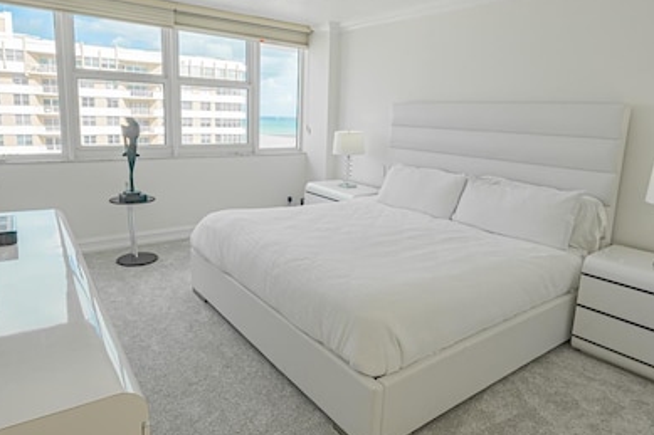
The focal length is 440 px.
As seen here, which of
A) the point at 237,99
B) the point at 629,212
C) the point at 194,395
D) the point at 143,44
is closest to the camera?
the point at 194,395

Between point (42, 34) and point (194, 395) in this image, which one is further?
point (42, 34)

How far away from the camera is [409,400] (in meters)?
1.83

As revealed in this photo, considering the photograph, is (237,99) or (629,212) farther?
(237,99)

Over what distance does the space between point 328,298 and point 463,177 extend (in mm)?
1970

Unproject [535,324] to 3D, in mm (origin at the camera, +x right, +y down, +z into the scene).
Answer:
(1099, 555, 2403)

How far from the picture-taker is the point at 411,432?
191 centimetres

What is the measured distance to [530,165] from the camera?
10.5ft

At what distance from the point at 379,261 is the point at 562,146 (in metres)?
1.68

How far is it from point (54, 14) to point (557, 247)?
14.0ft

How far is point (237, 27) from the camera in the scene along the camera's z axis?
170 inches

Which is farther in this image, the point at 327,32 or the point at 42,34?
the point at 327,32

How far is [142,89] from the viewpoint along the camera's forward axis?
4.14 m

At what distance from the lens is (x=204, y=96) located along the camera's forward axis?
14.9 feet

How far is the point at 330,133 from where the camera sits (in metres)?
4.97

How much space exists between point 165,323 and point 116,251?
1635mm

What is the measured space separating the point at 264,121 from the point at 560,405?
12.9 feet

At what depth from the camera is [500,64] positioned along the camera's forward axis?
3.40 meters

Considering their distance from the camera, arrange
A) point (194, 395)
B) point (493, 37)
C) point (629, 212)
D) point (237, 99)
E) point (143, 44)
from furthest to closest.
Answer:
point (237, 99), point (143, 44), point (493, 37), point (629, 212), point (194, 395)

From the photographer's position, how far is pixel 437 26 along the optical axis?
3799mm

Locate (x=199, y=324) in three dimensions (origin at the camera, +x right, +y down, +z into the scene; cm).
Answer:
(-80, 66, 278)

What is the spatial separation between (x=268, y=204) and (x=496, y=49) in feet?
9.51

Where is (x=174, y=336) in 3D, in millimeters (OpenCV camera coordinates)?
(-910, 695, 2637)
